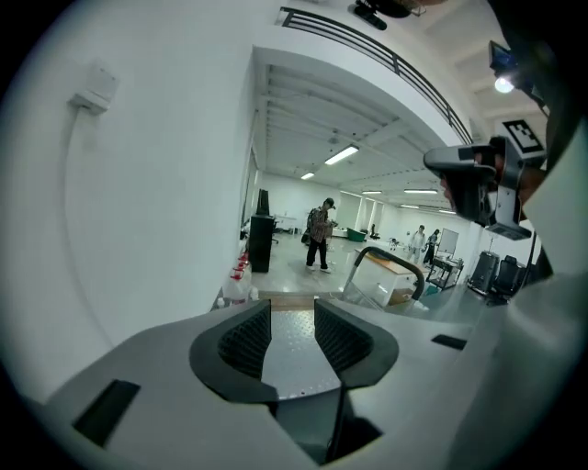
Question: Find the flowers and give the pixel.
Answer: no flowers in view

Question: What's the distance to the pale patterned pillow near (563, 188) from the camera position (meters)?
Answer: not in view

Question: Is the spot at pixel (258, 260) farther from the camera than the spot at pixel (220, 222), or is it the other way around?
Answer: the spot at pixel (258, 260)

